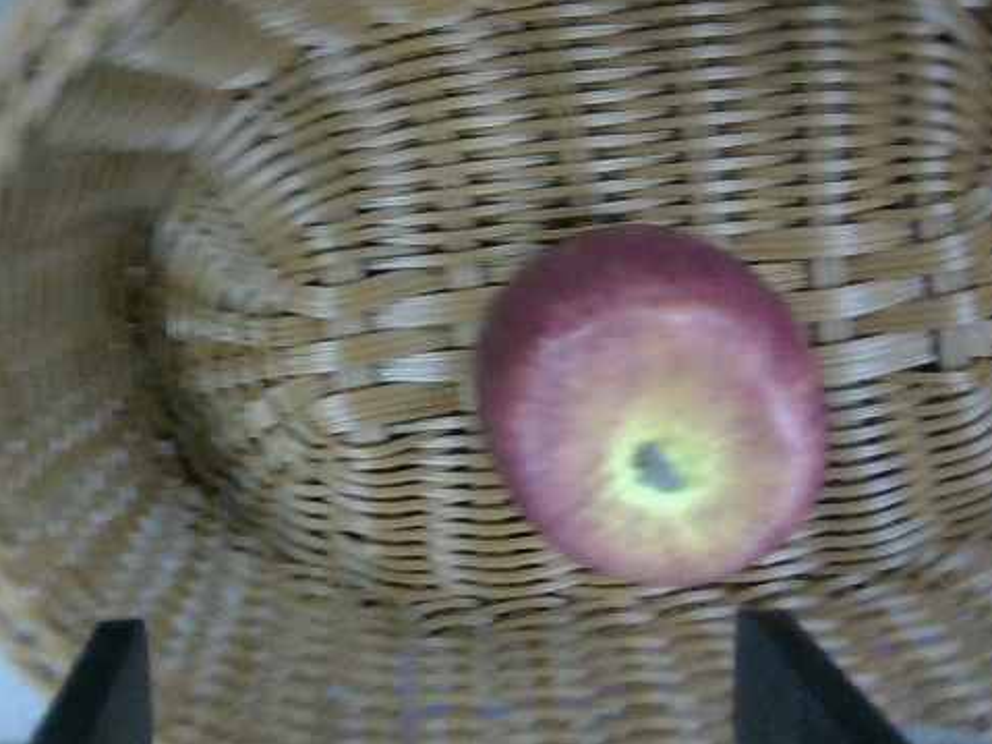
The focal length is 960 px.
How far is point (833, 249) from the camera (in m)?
0.251
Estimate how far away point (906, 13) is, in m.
0.243
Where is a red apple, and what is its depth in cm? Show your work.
Pixel: (647, 380)
Edge pixels: (585, 234), (722, 577)
Size in the image = √((722 - 585)² + (577 - 234)²) = 369 px
Actual size ≈ 7.8 cm
Depth = focal length · actual size / size in the image = 960 · 7.8 / 369 = 20.3 cm
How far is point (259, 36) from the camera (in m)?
0.224
